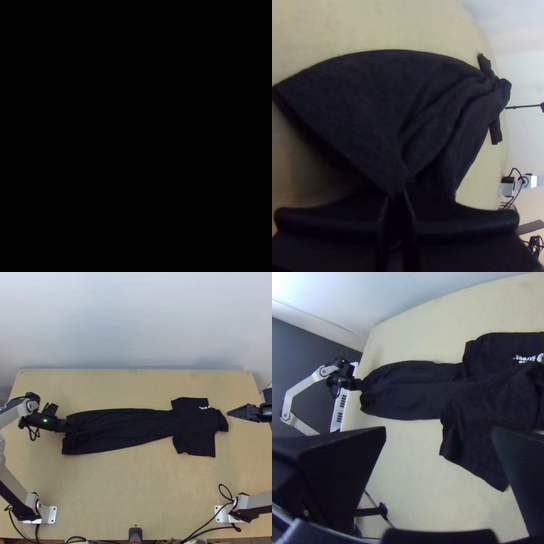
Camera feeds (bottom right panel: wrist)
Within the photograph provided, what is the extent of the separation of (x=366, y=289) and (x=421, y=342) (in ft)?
1.312

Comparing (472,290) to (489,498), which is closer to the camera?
(489,498)

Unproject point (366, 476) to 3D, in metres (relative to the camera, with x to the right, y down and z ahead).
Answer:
(-0.023, 0.037, 0.088)

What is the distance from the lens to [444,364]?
1.263 feet

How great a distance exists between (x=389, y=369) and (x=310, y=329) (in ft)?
4.490

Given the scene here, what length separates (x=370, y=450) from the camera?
0.088m

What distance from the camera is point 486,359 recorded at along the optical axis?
0.975 ft

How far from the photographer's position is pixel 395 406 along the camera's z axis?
52.7 centimetres

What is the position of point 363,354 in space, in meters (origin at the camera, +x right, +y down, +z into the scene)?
(-0.268, -0.302, 0.965)

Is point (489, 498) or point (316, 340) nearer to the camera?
point (489, 498)

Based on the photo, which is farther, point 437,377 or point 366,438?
point 437,377

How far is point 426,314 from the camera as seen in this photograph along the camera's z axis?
519 mm

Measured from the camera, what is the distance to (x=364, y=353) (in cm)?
96.1

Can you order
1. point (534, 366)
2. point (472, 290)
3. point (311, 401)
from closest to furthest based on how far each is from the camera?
point (534, 366) < point (472, 290) < point (311, 401)

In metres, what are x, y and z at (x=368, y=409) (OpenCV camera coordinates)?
(-0.164, 0.007, 0.696)

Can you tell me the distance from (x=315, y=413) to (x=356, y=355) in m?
0.797

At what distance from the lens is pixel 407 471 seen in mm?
445

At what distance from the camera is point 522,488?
6.7 cm

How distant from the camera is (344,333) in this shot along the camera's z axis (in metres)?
1.300

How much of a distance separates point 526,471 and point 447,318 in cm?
46.7

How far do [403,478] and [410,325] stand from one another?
0.521m

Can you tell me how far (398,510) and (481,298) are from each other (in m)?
0.627

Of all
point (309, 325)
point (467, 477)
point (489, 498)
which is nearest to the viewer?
point (489, 498)
